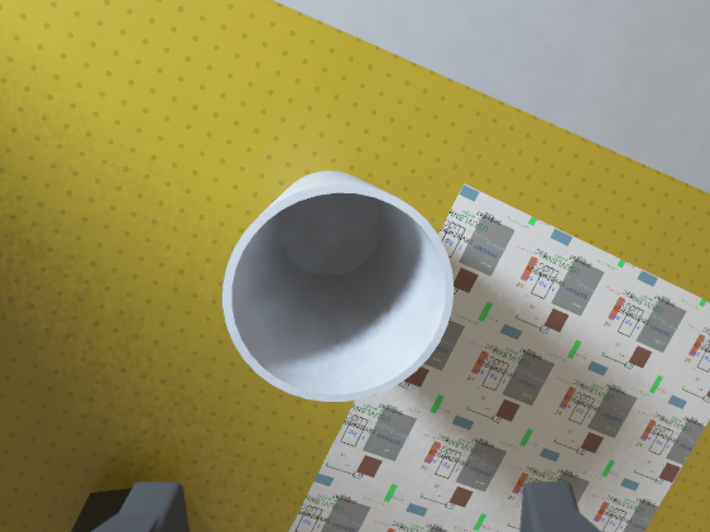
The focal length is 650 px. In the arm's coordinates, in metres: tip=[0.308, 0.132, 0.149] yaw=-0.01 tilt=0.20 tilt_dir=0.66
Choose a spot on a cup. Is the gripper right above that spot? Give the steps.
Cup: at (337, 290)
Where the gripper would land: (322, 230)
Error right in the image ≈ 0.006 m
Error up in the image ≈ -0.026 m
Image right, in the arm's axes = (cos(yaw), sin(yaw)) = (cos(-0.01), sin(-0.01)) = (1.000, -0.010)
Image up, in the arm's axes = (-sin(yaw), cos(yaw)) = (0.010, 1.000)
Move = error right × image right + error up × image up = 0.006 × (1.000, -0.010) + (-0.026) × (0.010, 1.000) = (0.006, -0.026) m
New position = tip + move = (0.308, 0.132) + (0.006, -0.026) = (0.314, 0.106) m
Length of the move = √(0.006² + (-0.026)²) = 0.027 m
Lined up (within 0.02 m)? 0.027 ≥ 0.02, so no
